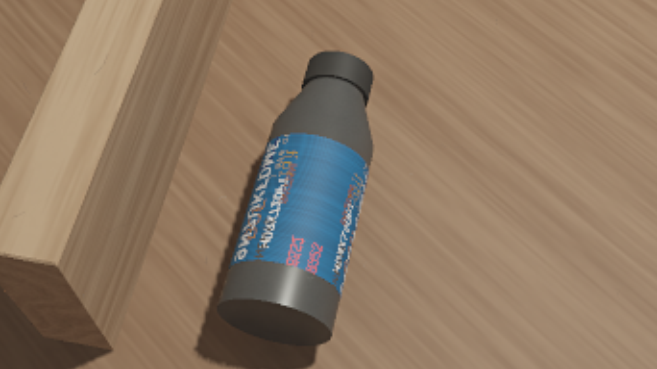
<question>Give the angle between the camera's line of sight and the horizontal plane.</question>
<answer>61 deg</answer>
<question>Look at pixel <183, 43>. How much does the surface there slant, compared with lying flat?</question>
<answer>90 deg</answer>
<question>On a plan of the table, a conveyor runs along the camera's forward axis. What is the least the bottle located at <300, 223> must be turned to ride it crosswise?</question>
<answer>77 deg</answer>
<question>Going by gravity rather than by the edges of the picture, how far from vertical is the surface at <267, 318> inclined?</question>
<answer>0 deg</answer>
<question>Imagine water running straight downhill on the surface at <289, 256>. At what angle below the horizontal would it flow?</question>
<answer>6 deg</answer>
